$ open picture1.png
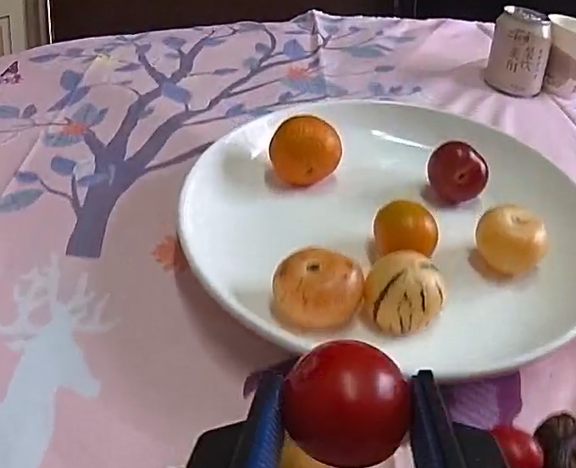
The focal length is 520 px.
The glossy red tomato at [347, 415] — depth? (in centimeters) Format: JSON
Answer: {"value_cm": 9.9}
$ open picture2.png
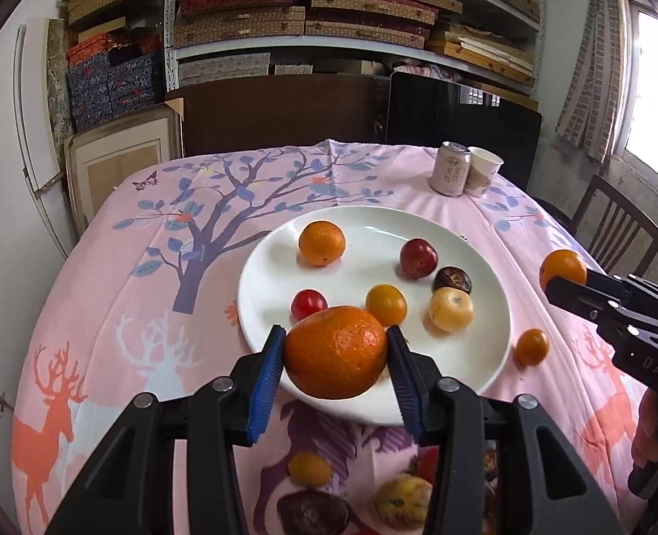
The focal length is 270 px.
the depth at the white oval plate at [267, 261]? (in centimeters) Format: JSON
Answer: {"value_cm": 26.6}
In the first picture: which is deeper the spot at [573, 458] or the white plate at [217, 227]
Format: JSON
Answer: {"value": "white plate at [217, 227]"}
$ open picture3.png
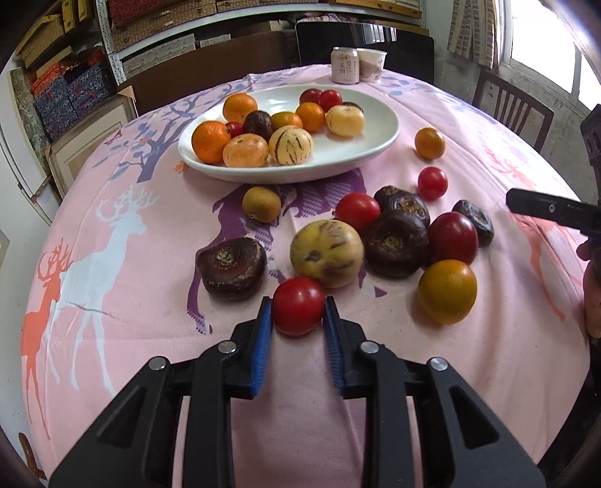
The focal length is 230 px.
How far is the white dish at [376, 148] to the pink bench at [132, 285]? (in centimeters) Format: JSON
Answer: {"value_cm": 22.5}
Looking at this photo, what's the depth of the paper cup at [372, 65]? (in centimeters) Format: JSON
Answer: {"value_cm": 38.3}
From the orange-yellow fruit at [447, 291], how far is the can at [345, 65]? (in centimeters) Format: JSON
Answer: {"value_cm": 50.5}
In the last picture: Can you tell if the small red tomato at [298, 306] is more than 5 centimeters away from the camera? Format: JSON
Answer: {"value": true}
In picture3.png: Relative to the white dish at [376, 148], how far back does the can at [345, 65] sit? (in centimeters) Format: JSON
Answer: {"value_cm": 21.2}
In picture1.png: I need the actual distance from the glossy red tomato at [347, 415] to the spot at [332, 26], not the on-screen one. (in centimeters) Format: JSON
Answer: {"value_cm": 63.1}
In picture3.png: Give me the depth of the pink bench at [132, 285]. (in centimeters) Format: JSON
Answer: {"value_cm": 14.8}
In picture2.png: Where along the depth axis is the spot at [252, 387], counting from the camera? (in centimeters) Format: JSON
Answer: {"value_cm": 7.8}
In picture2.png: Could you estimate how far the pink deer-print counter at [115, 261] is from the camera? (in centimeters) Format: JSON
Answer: {"value_cm": 27.8}
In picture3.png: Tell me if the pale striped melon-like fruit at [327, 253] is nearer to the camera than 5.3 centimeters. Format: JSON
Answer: {"value": false}
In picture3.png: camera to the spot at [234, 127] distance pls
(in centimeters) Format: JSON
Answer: {"value_cm": 22.3}
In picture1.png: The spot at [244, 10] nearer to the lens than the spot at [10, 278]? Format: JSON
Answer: {"value": false}
